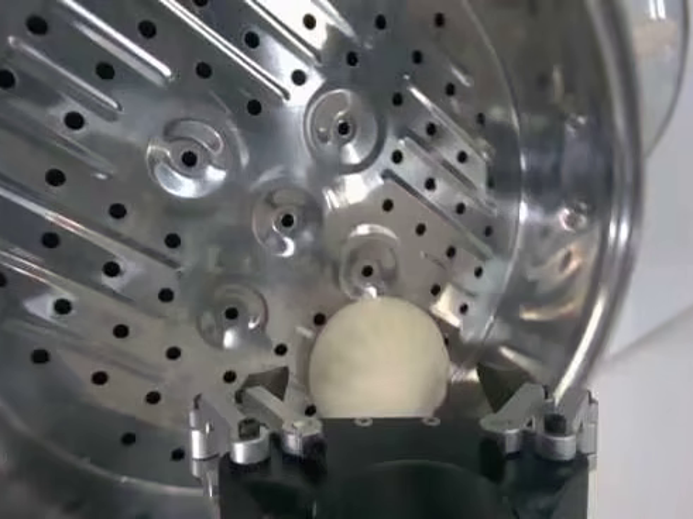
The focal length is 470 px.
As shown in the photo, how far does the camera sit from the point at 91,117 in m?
0.189

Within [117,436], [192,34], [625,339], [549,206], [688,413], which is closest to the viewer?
[192,34]

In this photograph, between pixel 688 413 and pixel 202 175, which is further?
pixel 688 413

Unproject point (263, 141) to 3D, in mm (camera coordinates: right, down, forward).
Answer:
(-38, -54, 216)

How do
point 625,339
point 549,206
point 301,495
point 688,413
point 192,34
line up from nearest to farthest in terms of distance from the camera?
point 301,495
point 192,34
point 549,206
point 688,413
point 625,339

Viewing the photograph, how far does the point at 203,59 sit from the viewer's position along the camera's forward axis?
7.88 inches

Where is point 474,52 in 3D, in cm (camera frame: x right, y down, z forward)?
(6.9, -11.1, 24.8)

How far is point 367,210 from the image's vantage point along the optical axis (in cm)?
24.2

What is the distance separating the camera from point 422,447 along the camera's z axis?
5.86 inches

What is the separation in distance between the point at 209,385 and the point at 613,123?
0.226 metres

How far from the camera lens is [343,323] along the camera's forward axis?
9.00 inches

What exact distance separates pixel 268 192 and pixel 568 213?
0.156 meters

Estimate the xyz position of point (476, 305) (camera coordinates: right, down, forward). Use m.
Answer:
(0.078, 0.027, 0.275)

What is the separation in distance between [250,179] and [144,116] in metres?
0.050

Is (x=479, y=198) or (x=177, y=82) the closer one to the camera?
(x=177, y=82)

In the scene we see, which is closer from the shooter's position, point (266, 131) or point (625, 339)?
point (266, 131)

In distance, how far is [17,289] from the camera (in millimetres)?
193

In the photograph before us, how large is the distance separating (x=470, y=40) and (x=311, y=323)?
17.2 centimetres

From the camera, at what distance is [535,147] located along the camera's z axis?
0.831 ft

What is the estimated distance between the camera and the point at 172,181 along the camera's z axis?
0.675ft

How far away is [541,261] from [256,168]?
0.526ft

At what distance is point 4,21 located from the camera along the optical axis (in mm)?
171

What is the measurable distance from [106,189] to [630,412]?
0.530m
